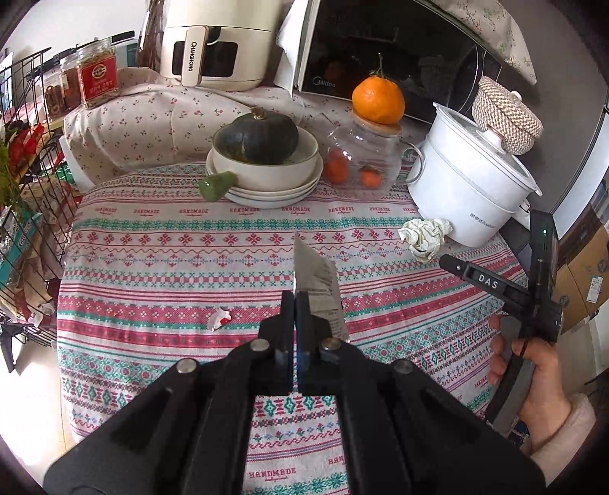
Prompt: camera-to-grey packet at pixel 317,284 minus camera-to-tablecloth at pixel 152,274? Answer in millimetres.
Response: -78 mm.

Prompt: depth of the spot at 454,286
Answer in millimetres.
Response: 286 mm.

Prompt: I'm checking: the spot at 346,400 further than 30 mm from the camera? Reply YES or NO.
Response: YES.

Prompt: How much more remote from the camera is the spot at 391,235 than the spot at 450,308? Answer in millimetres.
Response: 66 mm.

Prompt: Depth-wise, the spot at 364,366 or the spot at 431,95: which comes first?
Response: The spot at 364,366.

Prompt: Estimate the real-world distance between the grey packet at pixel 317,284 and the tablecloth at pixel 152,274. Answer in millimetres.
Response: 187 mm.

